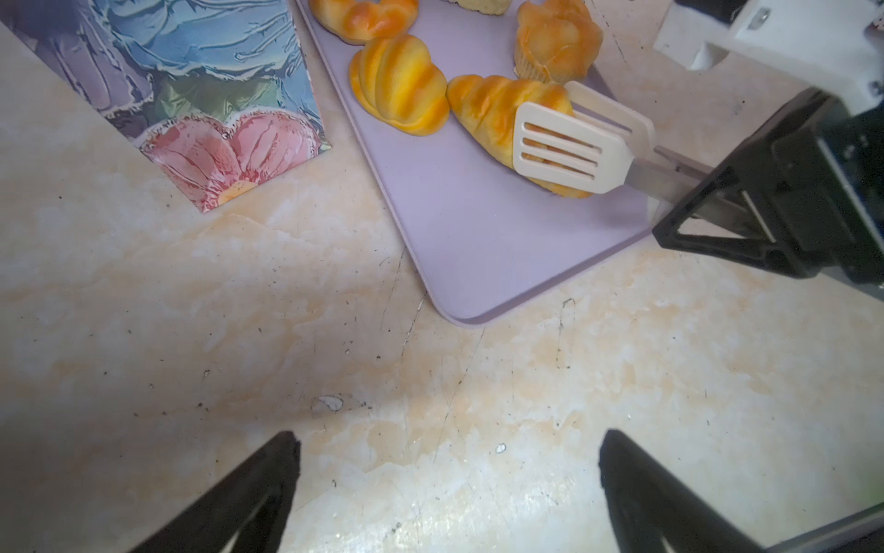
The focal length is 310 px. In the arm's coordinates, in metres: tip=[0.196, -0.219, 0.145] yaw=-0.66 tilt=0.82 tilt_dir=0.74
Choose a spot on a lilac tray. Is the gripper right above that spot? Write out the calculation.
Lilac tray: at (498, 240)
Where the gripper would land: (411, 416)
Error right in the image ≈ 0.070 m
Error up in the image ≈ 0.132 m
Image right, in the arm's axes = (cos(yaw), sin(yaw)) = (cos(-0.66), sin(-0.66)) = (0.790, -0.613)
Image up, in the arm's axes = (-sin(yaw), cos(yaw)) = (0.613, 0.790)
Move = error right × image right + error up × image up = 0.070 × (0.790, -0.613) + 0.132 × (0.613, 0.790) = (0.136, 0.061) m
New position = tip + move = (0.196, -0.219) + (0.136, 0.061) = (0.332, -0.158) m
Length of the move = √(0.136² + 0.061²) = 0.149 m
Lined up (within 0.02 m)? 0.149 ≥ 0.02, so no
